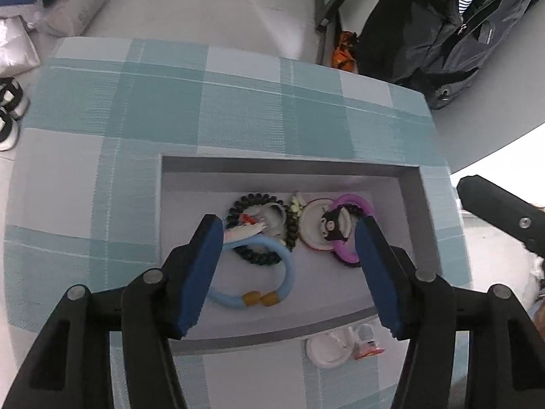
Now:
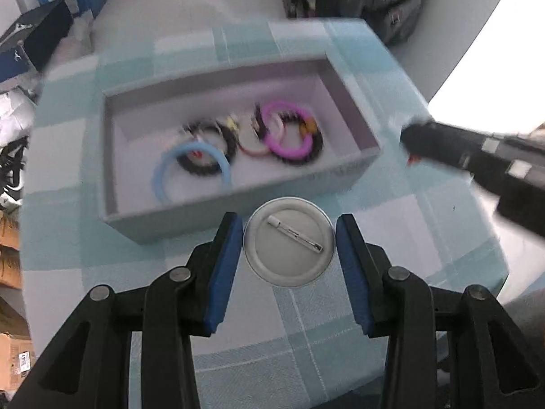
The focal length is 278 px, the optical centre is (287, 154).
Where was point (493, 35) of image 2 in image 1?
[525, 142]
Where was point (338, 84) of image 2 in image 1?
[420, 202]
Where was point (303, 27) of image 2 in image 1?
[371, 89]
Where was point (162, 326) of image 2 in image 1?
on the gripper
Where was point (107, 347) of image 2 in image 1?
on the gripper
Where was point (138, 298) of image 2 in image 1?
on the gripper
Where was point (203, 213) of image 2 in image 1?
[274, 332]
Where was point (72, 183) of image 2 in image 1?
[82, 233]
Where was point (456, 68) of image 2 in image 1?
[480, 158]
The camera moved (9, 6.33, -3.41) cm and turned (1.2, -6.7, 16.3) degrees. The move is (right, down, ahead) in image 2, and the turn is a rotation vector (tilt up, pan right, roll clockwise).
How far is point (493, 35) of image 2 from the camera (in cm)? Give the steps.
Match in image 1: (525, 142)
Lens distortion: too large to triangulate
Depth by eye ~ 34.0 cm
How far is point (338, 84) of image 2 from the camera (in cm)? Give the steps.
Match in image 1: (420, 202)
Lens distortion: too large to triangulate
Depth by eye ~ 21.4 cm
